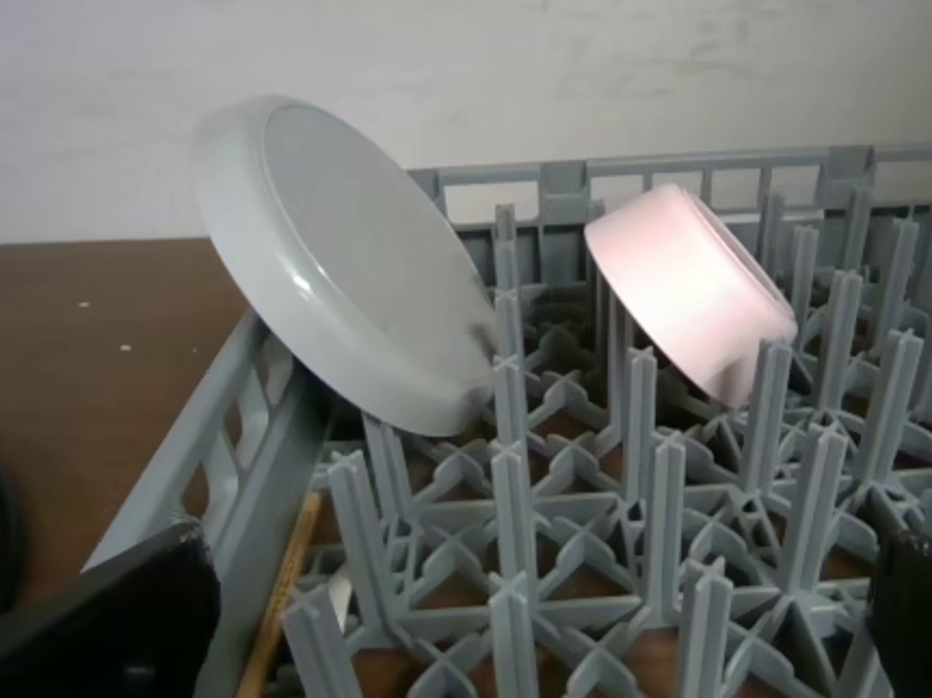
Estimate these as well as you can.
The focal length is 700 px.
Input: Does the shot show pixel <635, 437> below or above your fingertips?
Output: In the shot, pixel <635, 437> is above the fingertips.
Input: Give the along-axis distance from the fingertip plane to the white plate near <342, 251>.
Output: The white plate near <342, 251>: 19.2 centimeters.
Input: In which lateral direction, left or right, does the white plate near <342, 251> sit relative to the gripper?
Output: Easy: left.
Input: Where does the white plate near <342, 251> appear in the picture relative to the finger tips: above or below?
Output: The white plate near <342, 251> appears above the finger tips in the picture.
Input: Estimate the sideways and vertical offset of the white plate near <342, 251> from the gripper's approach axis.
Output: Go 8.2 centimeters left and 2.5 centimeters down.
